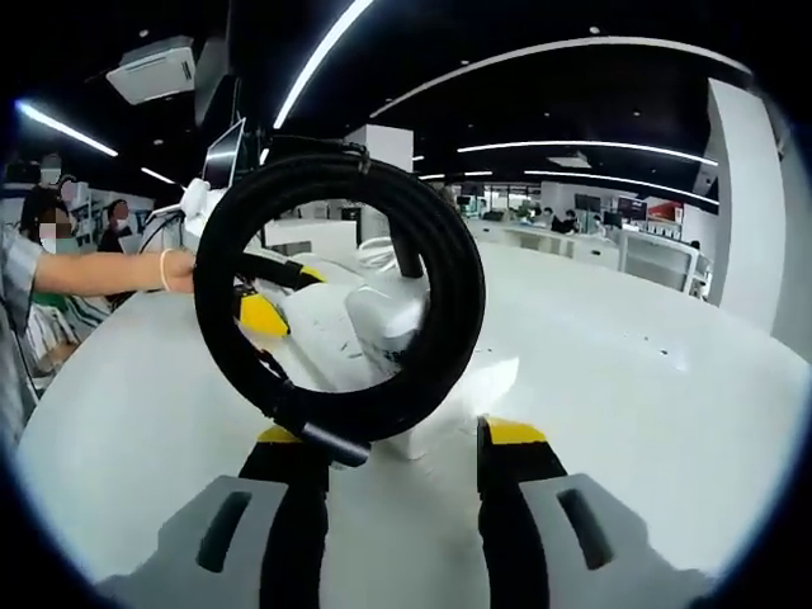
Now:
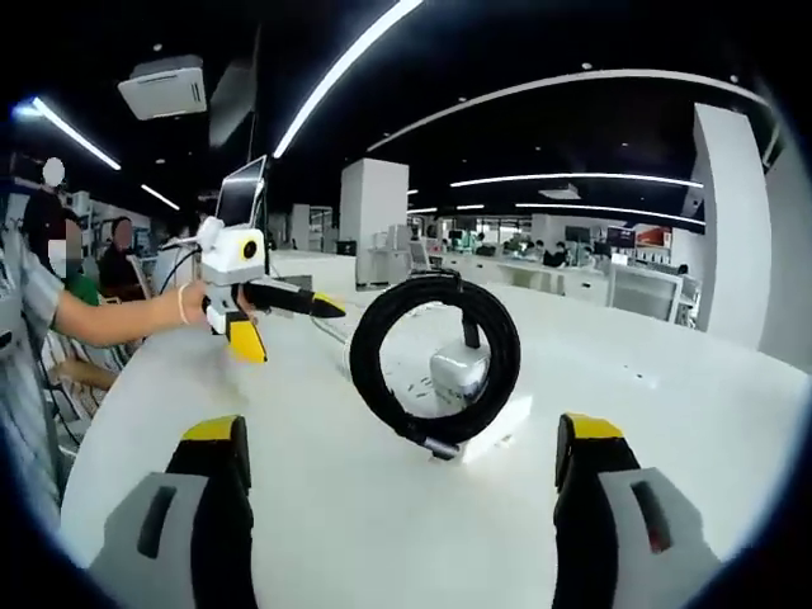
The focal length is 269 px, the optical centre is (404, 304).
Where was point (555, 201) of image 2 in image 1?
[564, 168]
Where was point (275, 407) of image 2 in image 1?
[190, 368]
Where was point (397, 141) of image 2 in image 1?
[400, 106]
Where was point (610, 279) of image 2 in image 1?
[622, 247]
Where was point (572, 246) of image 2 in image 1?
[582, 214]
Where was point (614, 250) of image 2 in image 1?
[625, 221]
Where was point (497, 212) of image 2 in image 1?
[506, 179]
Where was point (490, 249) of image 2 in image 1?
[497, 214]
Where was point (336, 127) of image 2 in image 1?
[336, 94]
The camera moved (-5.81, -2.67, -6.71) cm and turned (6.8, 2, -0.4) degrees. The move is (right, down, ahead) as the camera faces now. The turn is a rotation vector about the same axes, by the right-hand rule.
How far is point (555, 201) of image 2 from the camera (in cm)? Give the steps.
In image 1: (564, 168)
Lens distortion: too large to triangulate
Depth ≈ 428.8 cm
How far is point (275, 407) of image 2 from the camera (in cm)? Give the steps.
In image 1: (190, 368)
Lens distortion: too large to triangulate
Depth ≈ 21.4 cm
